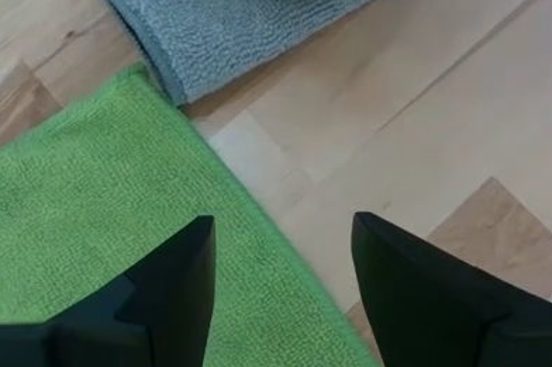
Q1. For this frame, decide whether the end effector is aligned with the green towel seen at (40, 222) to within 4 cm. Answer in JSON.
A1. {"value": false}

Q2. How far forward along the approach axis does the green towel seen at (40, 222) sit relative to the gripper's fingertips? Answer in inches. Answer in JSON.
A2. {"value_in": 2.6}

